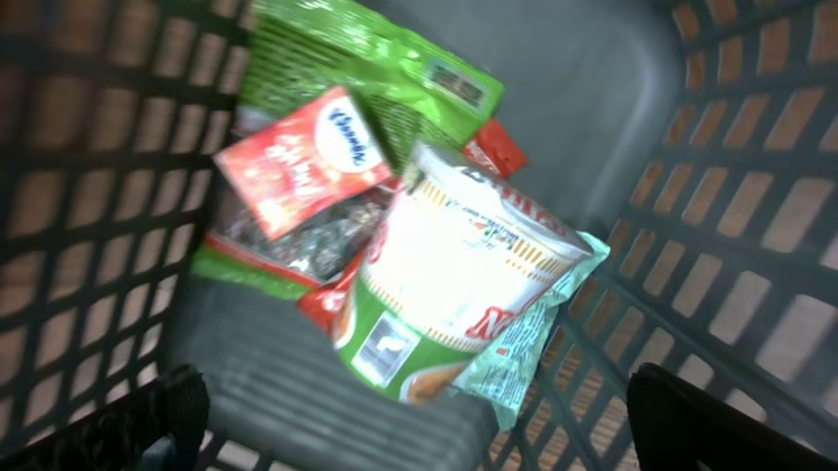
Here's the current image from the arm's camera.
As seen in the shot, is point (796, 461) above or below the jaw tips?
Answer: below
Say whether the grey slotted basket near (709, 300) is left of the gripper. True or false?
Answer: false
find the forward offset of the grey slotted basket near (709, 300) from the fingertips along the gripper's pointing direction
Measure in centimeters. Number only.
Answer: 6.8
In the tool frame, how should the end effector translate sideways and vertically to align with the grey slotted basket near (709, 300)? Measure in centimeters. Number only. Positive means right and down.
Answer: (11.5, 2.3)
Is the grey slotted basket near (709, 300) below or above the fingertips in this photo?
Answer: above
